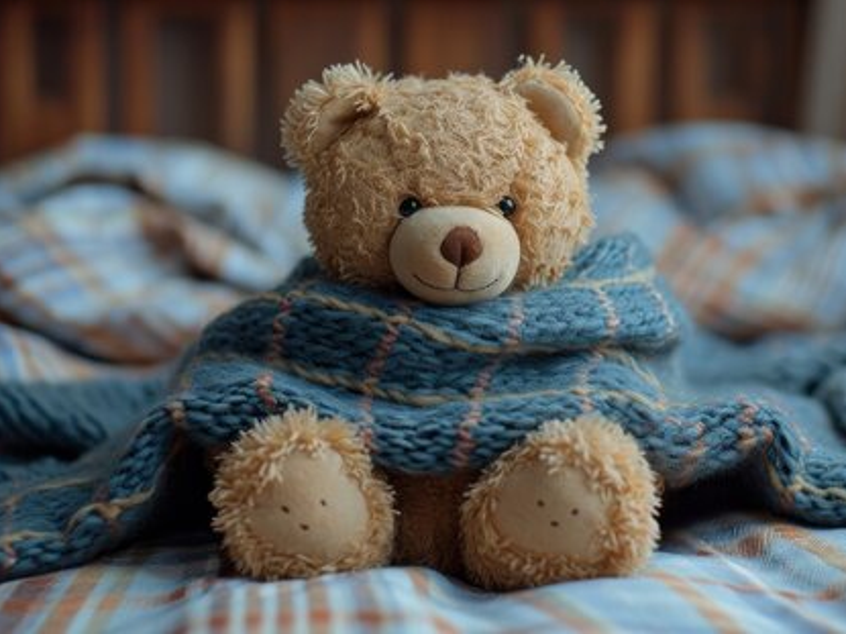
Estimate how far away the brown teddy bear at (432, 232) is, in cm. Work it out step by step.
Opposite edges: (525, 58), (525, 588)
True size: about 30.8 cm
Size in the image = 588 - 58 = 530 px
Focal length: about 1210 px
Depth = focal length * true size / size in the image = 1210 * 30.8 / 530 = 70.3 cm
